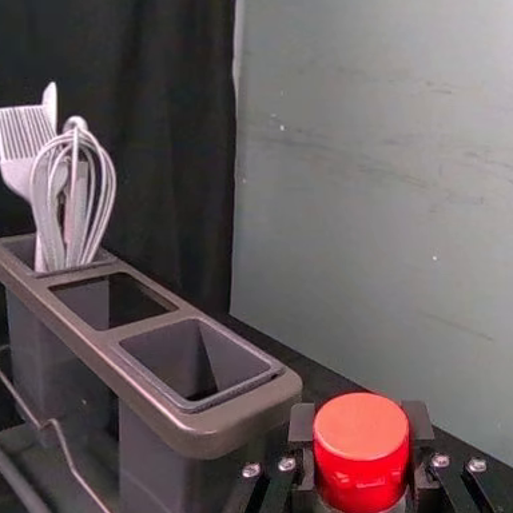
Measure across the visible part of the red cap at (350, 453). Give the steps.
True span ≈ 2.3 cm
Endpoints: (314, 453), (408, 453)
Span in the image = 408 − 314 = 94 px
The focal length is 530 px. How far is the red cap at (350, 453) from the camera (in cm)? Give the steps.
Depth = focal length × true span / span in the image = 530 × 2.3 / 94 = 13.0 cm
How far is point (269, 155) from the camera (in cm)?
95.3
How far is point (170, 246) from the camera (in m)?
1.021
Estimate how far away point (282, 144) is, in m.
0.929
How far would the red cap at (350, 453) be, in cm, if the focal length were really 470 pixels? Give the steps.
Depth = focal length × true span / span in the image = 470 × 2.3 / 94 = 11.5 cm
